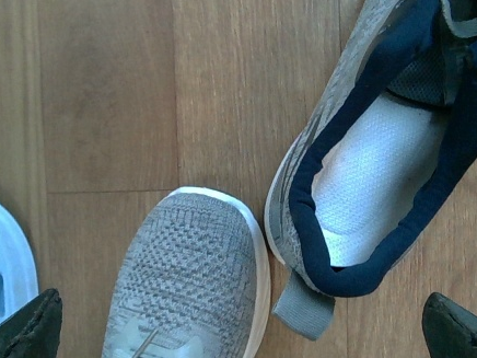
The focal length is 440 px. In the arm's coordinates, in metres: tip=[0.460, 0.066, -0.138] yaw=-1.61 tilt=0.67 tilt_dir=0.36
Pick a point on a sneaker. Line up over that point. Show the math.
Sneaker: at (433, 74)
Where the gripper would land: (277, 283)
Gap right in the image ~ 0.067 m
Gap up in the image ~ 0.098 m
Image right, in the arm's axes = (cos(yaw), sin(yaw)) = (cos(-1.61), sin(-1.61)) = (-0.039, -0.999)
Image up, in the arm's axes = (-sin(yaw), cos(yaw)) = (0.999, -0.039)
Move = gap right * image right + gap up * image up = 0.067 * (-0.039, -0.999) + 0.098 * (0.999, -0.039) = (0.095, -0.071) m
Target = tip + move = (0.460, 0.066) + (0.095, -0.071) = (0.555, -0.005) m
Length of the move = sqrt(0.095**2 + (-0.071)**2) = 0.119 m
Lined up before the move (within 0.02 m)? 0.119 >= 0.02, so no
